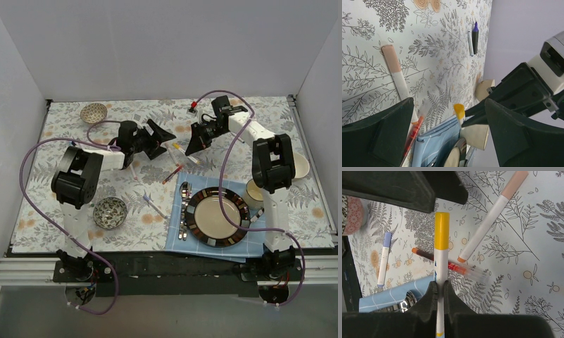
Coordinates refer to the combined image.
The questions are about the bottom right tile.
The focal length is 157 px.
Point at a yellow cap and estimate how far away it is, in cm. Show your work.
Location: (442, 229)
Edge pixels: (441, 250), (442, 212)
Size in pixels = sqrt((442 - 441)^2 + (250 - 212)^2) = 38 px
Actual size ≈ 3.0 cm
Distance = focal length * actual size / size in pixels = 157 * 3.0 / 38 = 12.4 cm
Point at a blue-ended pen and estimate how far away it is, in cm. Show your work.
Location: (383, 259)
Edge pixels: (380, 287), (388, 232)
Size in pixels = sqrt((388 - 380)^2 + (287 - 232)^2) = 56 px
Actual size ≈ 12.3 cm
Distance = focal length * actual size / size in pixels = 157 * 12.3 / 56 = 34.5 cm
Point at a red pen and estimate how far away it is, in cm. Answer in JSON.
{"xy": [451, 265], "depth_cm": 21.7}
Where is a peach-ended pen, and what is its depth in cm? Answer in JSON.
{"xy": [495, 215], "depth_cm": 18.2}
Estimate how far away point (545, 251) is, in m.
0.154
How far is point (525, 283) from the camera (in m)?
0.166
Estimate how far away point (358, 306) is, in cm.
44.7
